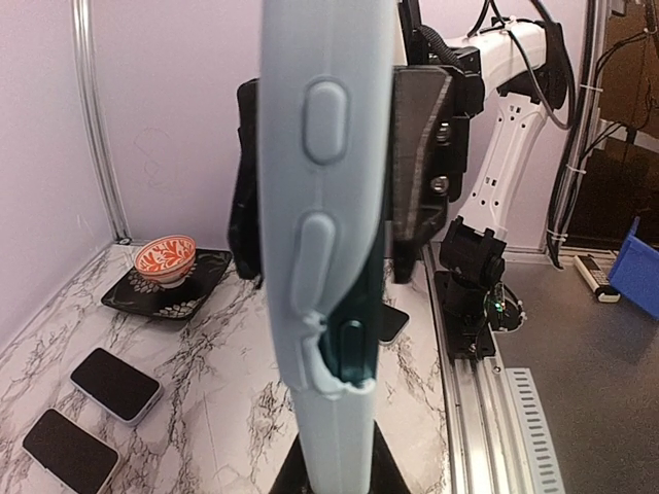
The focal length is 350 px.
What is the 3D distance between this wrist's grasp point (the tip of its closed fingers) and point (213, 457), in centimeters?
30.6

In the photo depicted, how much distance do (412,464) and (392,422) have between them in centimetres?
5.7

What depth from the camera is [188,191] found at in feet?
2.31

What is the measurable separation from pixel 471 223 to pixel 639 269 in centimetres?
38.0

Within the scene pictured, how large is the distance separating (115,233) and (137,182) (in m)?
0.15

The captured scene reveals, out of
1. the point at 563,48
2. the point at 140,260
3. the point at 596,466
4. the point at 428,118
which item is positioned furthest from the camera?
the point at 140,260

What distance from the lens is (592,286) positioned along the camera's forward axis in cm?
54.4

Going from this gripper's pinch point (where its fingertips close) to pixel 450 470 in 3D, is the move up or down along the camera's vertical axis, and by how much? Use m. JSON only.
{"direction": "down", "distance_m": 0.172}

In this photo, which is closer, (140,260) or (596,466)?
(596,466)

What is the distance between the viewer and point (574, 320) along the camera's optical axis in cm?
48.4

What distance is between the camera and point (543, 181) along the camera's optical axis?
23.77 inches

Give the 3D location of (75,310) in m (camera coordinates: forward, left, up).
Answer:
(0.505, 0.473, -0.102)

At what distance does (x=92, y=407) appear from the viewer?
0.35 metres

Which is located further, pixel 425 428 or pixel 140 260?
pixel 140 260

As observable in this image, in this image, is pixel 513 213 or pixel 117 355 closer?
pixel 117 355

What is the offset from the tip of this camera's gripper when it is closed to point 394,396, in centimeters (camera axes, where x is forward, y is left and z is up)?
(29.4, -6.9, -11.7)

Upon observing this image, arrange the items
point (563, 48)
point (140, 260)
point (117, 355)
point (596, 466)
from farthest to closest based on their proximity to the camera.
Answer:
point (140, 260)
point (117, 355)
point (563, 48)
point (596, 466)

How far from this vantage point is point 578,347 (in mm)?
435

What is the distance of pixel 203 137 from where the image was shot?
63.9 centimetres

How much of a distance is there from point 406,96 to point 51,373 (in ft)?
1.89

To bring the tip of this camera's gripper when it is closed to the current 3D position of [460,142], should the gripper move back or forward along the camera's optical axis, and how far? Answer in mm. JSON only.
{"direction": "forward", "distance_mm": 61}

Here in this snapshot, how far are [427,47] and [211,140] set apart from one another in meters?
0.54

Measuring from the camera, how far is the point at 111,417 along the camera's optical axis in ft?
1.11

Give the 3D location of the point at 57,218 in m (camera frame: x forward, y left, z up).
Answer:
(0.563, 0.582, 0.074)

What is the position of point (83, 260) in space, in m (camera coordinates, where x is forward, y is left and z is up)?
(0.643, 0.568, -0.015)

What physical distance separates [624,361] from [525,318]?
188mm

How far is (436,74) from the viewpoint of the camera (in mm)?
114
